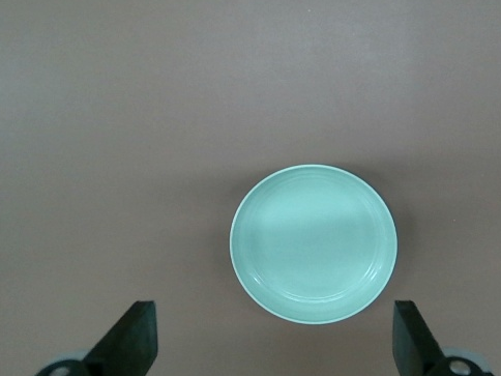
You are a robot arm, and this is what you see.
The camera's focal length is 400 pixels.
### check: width of the green plate at (x=313, y=243) < 0.35 m? Reply YES or NO.
YES

### What is the distance between the camera and the green plate at (x=313, y=243)?
~0.494 m

